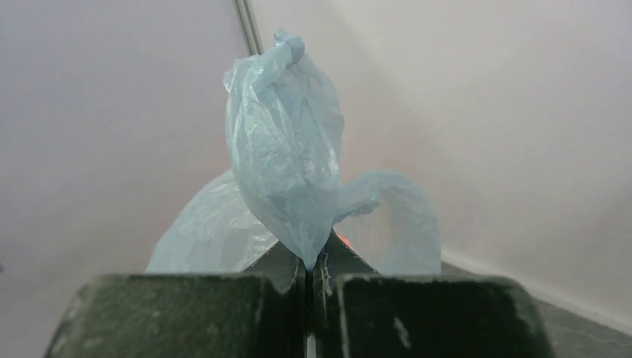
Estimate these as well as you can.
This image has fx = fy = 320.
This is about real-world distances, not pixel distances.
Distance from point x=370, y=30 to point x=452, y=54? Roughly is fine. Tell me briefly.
approx 16 cm
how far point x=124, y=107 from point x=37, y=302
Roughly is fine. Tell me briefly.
About 41 cm.
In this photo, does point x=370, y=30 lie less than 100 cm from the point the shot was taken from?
yes
